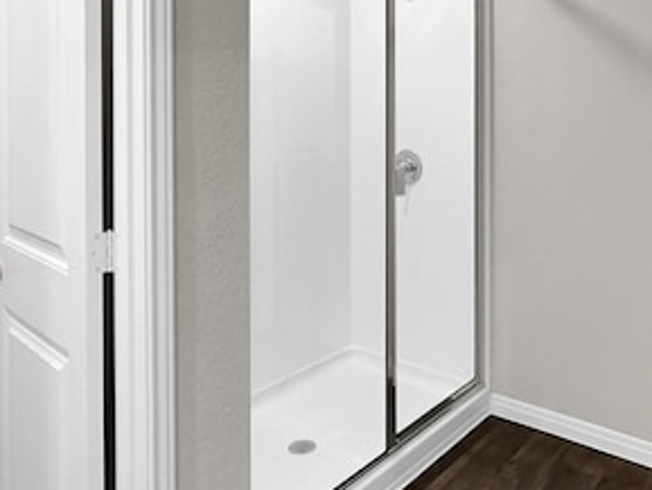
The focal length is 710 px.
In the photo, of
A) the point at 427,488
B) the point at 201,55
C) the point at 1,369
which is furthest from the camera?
the point at 427,488

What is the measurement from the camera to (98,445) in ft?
5.31

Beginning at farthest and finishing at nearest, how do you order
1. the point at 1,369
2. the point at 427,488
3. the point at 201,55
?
the point at 427,488 > the point at 1,369 > the point at 201,55

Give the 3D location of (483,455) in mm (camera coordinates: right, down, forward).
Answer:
(664, 865, 2880)

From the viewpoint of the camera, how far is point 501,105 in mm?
3040

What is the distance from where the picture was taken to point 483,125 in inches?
122

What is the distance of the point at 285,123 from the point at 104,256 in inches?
59.8

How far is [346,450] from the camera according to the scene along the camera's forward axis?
107 inches

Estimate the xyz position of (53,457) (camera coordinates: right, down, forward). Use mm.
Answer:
(-642, 507, 1817)

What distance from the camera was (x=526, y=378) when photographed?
3083 millimetres

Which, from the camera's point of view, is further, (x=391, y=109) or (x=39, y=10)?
(x=391, y=109)

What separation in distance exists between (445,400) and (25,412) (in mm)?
1722

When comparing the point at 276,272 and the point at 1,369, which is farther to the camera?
the point at 276,272

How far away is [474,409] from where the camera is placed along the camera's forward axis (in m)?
3.12

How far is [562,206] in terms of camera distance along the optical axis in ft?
9.43

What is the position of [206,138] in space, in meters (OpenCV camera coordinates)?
(-0.26, -0.24, 1.62)

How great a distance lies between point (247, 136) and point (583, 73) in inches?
65.4

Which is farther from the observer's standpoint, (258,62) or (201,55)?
(258,62)

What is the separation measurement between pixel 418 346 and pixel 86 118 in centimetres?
195

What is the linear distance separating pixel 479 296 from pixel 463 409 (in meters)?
0.51

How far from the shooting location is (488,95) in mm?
3074

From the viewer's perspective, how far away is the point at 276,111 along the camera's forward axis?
295 cm

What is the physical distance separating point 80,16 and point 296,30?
1.55 metres
